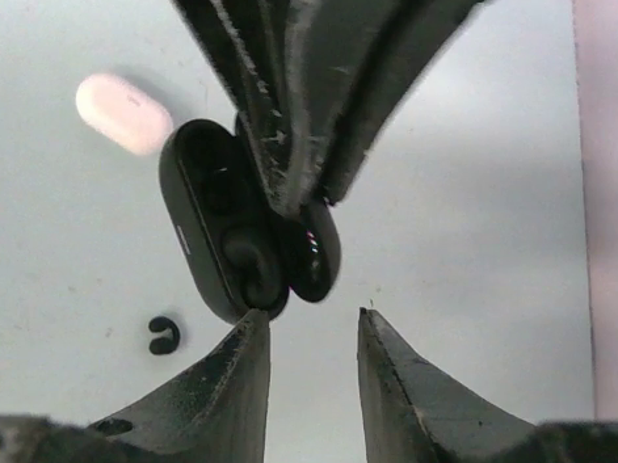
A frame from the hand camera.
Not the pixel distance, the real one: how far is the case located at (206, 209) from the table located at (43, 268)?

Roughly 0.246m.

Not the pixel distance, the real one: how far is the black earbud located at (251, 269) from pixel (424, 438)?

Roughly 0.111m.

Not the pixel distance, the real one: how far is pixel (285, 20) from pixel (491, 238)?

Roughly 0.434m.

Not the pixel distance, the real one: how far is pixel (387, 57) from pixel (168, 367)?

Roughly 0.323m.

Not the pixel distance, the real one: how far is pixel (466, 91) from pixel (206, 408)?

Roughly 0.501m.

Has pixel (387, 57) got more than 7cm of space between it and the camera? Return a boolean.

True

